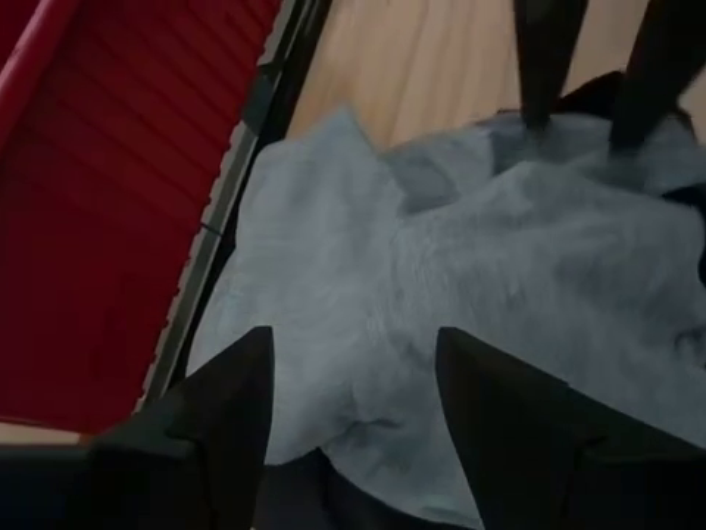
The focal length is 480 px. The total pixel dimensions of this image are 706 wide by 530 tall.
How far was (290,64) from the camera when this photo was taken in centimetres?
53.6

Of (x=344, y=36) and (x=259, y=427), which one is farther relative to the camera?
(x=344, y=36)

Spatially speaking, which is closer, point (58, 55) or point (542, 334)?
point (542, 334)

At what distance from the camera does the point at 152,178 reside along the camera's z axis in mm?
395

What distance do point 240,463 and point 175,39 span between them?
1.409 feet

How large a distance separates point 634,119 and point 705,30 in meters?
0.030

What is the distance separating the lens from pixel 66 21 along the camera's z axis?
310 millimetres

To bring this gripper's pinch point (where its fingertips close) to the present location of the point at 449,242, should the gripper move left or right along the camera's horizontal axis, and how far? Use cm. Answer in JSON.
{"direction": "right", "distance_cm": 3.0}

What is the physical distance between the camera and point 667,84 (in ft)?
0.520

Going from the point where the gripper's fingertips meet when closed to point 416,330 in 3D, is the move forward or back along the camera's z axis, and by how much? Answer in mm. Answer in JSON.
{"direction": "forward", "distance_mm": 53}

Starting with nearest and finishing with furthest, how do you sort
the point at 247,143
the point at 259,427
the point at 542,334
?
the point at 259,427 → the point at 542,334 → the point at 247,143

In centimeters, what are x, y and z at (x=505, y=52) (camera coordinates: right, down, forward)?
(13.1, -18.4, 42.2)

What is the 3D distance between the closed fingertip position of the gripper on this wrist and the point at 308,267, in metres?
0.098

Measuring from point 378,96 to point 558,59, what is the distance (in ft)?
1.087

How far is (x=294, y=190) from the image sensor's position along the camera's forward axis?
222 millimetres

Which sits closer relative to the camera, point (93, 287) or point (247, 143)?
point (93, 287)

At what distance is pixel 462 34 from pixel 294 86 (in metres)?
0.185

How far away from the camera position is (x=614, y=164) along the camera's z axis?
0.583 ft

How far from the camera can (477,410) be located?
86 mm

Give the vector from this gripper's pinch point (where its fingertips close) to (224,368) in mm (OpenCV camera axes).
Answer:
(-24, -2, -29)

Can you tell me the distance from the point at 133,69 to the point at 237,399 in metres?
0.383

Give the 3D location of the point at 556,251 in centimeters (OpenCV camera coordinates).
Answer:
(6.6, -0.5, 15.9)

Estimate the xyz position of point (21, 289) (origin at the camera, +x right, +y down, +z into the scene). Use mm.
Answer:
(-228, 17, 309)

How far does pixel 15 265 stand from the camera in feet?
0.996

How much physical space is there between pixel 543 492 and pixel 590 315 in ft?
0.345

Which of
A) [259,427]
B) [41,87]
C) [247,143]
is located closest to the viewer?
[259,427]

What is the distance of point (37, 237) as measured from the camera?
0.313 metres
